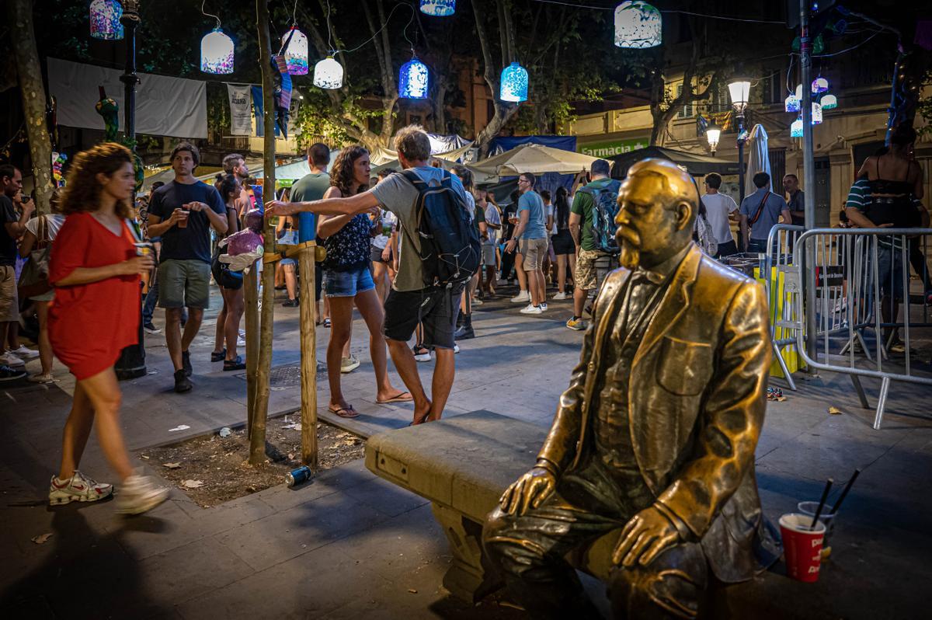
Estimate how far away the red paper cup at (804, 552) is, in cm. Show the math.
Edge pixels: (801, 513), (801, 581)
Real size ~ 18.8 cm
Apparent size = 581 - 513 = 68 px
Focal length ~ 660 px
Distance from the camera = focal length * real size / apparent size = 660 * 18.8 / 68 = 182.5 cm
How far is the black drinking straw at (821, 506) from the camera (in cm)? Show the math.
Edge pixels: (831, 478), (812, 528)
Real size ~ 15.4 cm
Apparent size = sqrt((831 - 812)**2 + (528 - 478)**2) = 53 px
Distance from the camera = focal length * real size / apparent size = 660 * 15.4 / 53 = 191.8 cm
